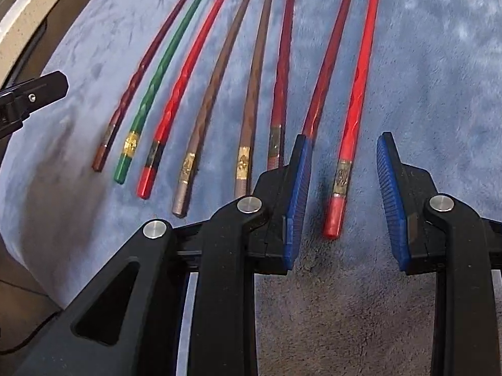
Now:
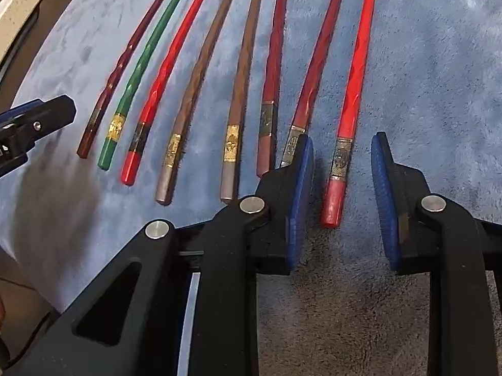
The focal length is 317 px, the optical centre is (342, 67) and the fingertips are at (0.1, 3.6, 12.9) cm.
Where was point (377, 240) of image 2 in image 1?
[373, 249]
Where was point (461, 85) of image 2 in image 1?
[450, 113]
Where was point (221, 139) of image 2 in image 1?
[233, 158]
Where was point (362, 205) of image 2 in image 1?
[360, 219]
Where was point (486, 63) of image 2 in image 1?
[474, 92]
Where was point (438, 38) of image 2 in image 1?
[430, 69]
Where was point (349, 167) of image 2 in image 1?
[349, 185]
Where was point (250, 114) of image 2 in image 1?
[259, 137]
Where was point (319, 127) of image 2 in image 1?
[322, 149]
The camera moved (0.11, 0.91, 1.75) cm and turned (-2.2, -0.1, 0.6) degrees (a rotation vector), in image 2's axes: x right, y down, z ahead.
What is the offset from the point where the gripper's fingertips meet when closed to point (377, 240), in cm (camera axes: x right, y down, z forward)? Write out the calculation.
In image 1: (373, 249)
Lens distortion: too large to triangulate
Depth: about 11.3 cm
Right of the camera: about 1.4 cm
Down from the camera: about 6.9 cm
From the fingertips = (right, down, depth) - fingertips = (1.4, 6.9, 11.3) - (0.1, 3.6, 12.9) = (1.3, 3.3, -1.6) cm
Between the fingers? no
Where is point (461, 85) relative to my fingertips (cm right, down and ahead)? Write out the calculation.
In image 1: (450, 113)
Lens distortion: small
Without the rotation = (450, 113) rotated by (2.2, 0.1, -0.6) degrees = (451, 100)
Parallax in y = 100 - 85 = 15 px
Pixels from centre = 100 - 67 = 33 px
Depth = (focal length * move down - pixels from centre * move ahead) / parallax = (317 * 0.91 - 33 * 1.75) / 15 = (288.47 - 57.75) / 15 = 230.72 / 15 = 15.4 cm
Right of the camera: about 6.1 cm
Down from the camera: about 1.0 cm
From the fingertips = (right, down, depth) - fingertips = (6.1, 1.0, 15.4) - (0.1, 3.6, 12.9) = (6.0, -2.6, 2.5) cm
Between the fingers? no
